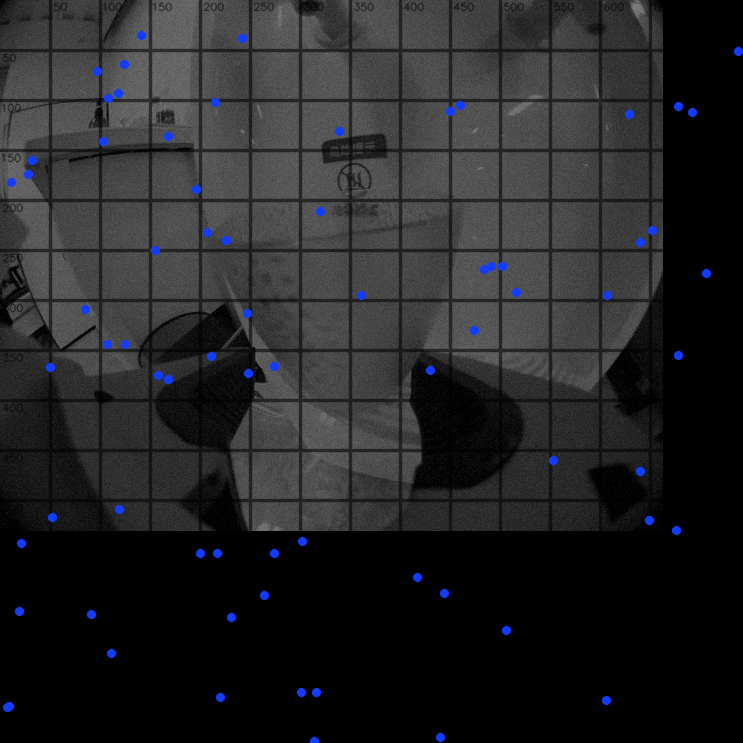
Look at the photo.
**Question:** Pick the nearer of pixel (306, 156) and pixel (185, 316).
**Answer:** Pixel (306, 156).

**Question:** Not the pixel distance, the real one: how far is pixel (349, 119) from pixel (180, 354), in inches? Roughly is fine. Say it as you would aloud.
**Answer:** Twenty-seven inches.

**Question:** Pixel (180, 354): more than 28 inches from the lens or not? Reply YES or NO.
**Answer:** NO.

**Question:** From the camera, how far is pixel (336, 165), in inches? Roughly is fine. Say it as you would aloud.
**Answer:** Four inches.

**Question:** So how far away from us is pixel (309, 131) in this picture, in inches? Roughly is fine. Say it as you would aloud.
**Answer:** Three inches.

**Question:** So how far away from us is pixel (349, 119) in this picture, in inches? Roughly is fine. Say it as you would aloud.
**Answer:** Three inches.

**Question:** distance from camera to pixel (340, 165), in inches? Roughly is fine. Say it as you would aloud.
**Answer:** Four inches.

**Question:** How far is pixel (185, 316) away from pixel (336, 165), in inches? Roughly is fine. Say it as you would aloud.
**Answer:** Twenty-five inches.

